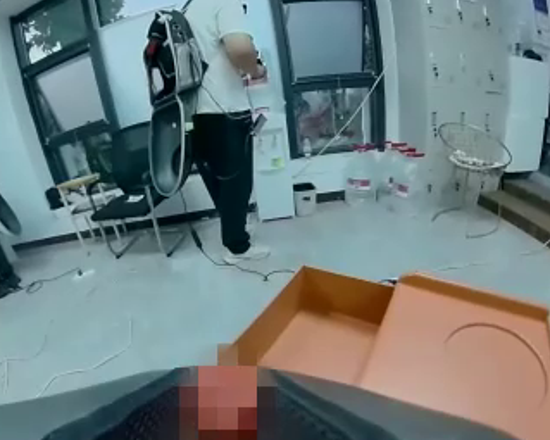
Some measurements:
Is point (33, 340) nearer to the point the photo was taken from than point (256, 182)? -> yes
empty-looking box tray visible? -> yes
